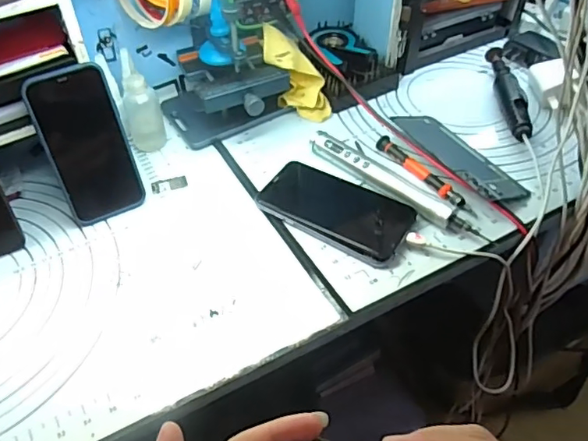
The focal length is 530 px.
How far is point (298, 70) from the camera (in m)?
0.601
